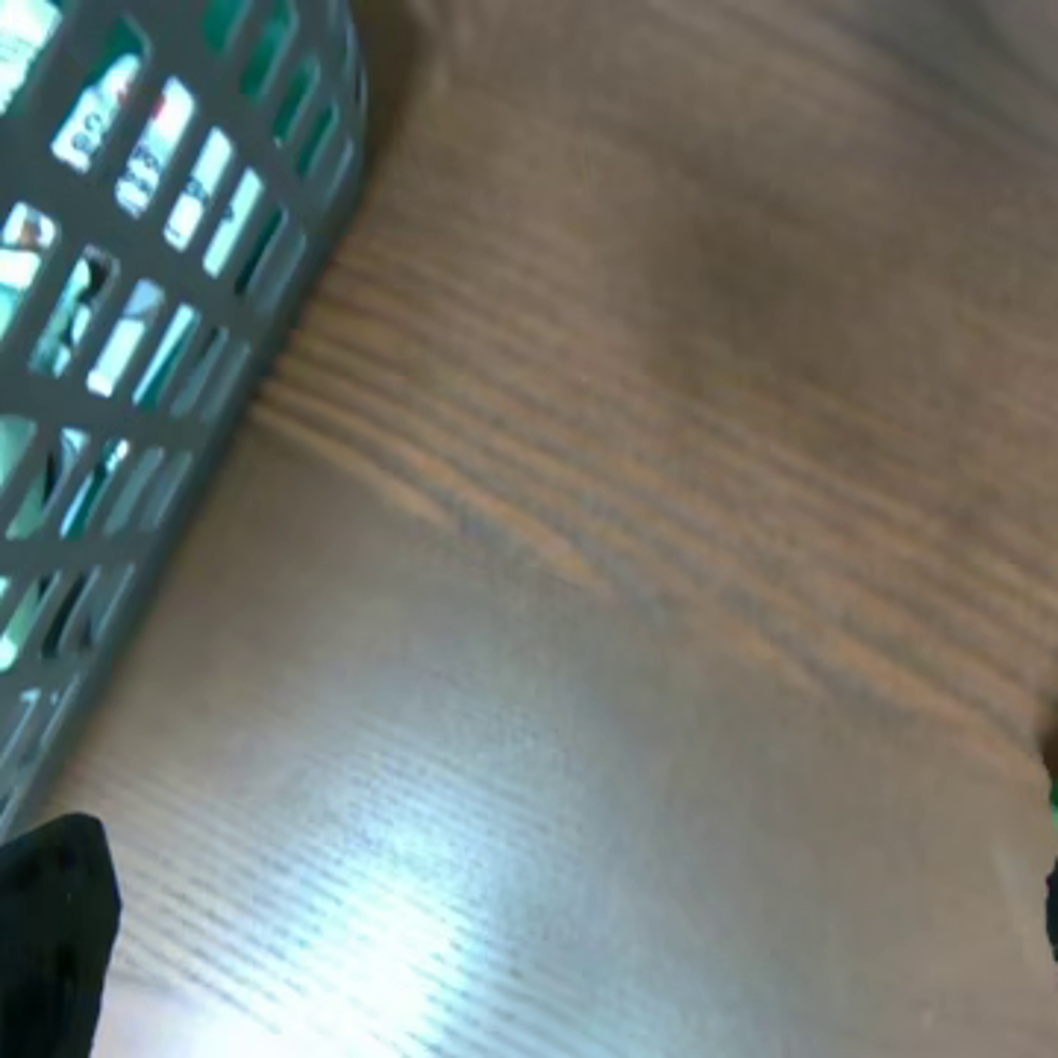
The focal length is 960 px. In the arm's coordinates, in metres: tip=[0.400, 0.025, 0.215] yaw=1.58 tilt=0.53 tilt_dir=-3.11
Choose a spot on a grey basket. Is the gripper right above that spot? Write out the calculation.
Grey basket: pixel (83, 251)
Where the gripper would land: (594, 681)
Gap right in the picture ≈ -0.103 m
Gap up in the picture ≈ 0.096 m
Picture right, in the arm's axes = (cos(yaw), sin(yaw)) = (cos(1.58), sin(1.58)) = (-0.009, 1.000)
Picture up, in the arm's axes = (-sin(yaw), cos(yaw)) = (-1.000, -0.009)
Move = gap right · picture right + gap up · picture up = -0.103 · (-0.009, 1.000) + 0.096 · (-1.000, -0.009) = (-0.095, -0.104) m
Target = tip + move = (0.400, 0.025) + (-0.095, -0.104) = (0.305, -0.079) m
Distance to move = √((-0.095)² + (-0.104)²) = 0.141 m
Lined up (within 0.02 m)? 0.141 ≥ 0.02, so no
